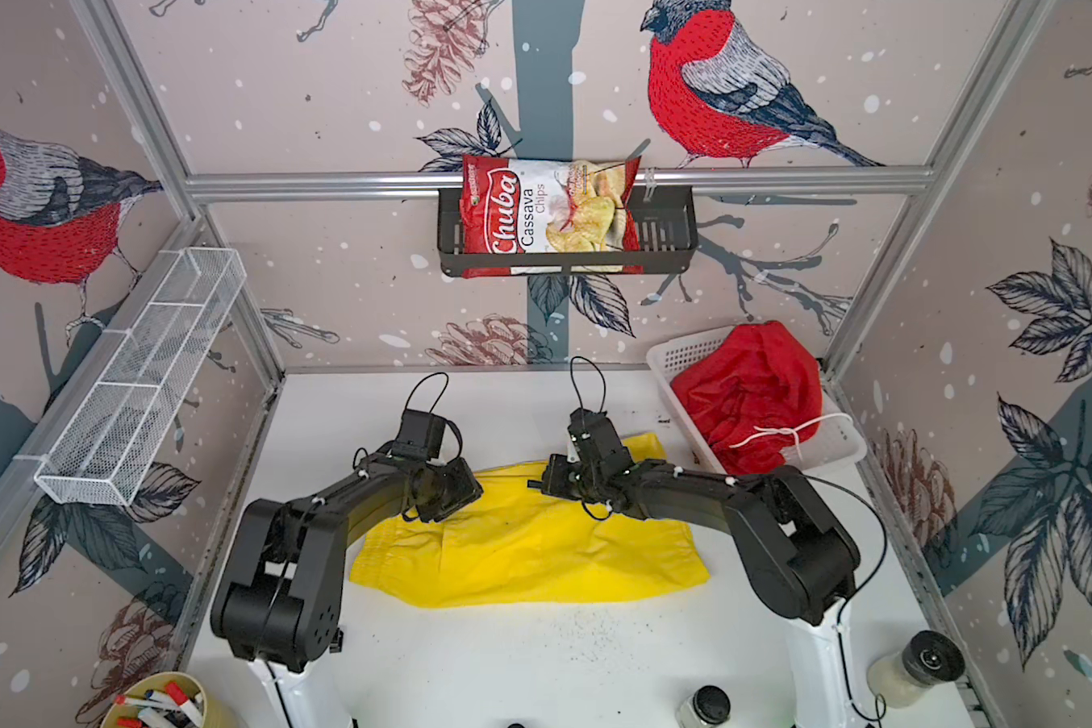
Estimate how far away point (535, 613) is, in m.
0.891
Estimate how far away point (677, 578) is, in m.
0.911
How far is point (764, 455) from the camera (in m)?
1.036
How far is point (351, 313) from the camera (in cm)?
118.9
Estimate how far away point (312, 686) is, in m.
0.559
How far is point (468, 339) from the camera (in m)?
1.255
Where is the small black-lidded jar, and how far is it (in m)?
(697, 716), 0.717 m
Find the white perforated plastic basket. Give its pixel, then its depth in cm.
(671, 354), 115.4 cm
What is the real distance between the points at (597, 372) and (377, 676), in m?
0.561
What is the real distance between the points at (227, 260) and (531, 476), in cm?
60.4
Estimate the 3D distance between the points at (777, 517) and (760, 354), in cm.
47.1
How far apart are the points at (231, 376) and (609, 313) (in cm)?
76.5
